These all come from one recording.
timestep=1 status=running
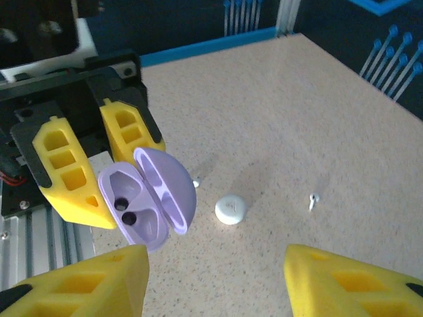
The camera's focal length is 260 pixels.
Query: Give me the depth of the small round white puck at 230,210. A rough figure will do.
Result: Maybe 16 inches.
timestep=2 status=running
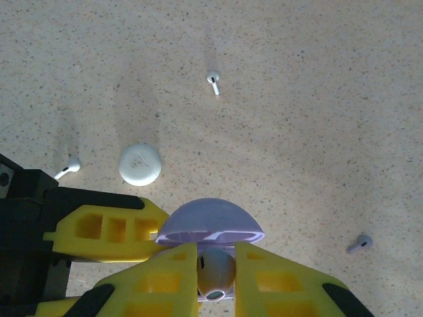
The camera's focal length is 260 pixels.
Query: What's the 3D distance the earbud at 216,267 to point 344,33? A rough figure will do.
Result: The distance is about 16 inches.
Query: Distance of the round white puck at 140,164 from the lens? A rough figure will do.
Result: Around 12 inches.
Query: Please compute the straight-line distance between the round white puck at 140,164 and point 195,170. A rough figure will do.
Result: 3 inches or so.
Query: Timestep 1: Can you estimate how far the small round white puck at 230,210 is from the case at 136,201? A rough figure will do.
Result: Roughly 11 inches.
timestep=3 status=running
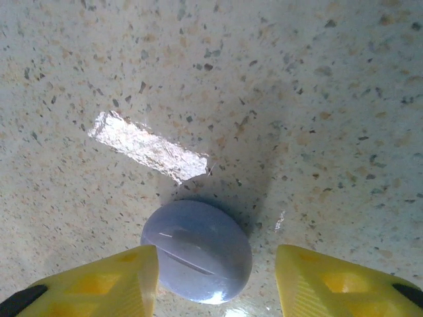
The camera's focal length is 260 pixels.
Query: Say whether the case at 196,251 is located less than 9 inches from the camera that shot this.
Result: Yep.
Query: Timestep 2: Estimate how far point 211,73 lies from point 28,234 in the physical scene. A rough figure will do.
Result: Close to 11 inches.
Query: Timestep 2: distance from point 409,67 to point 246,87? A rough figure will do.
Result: I'd say 10 inches.
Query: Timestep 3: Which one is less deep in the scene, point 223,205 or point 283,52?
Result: The nearer one is point 283,52.
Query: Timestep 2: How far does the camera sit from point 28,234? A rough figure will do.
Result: 4 inches or so.
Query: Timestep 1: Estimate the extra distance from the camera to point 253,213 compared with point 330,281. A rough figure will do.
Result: By about 14 inches.
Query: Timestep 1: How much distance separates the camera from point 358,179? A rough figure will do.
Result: Maybe 18 inches.
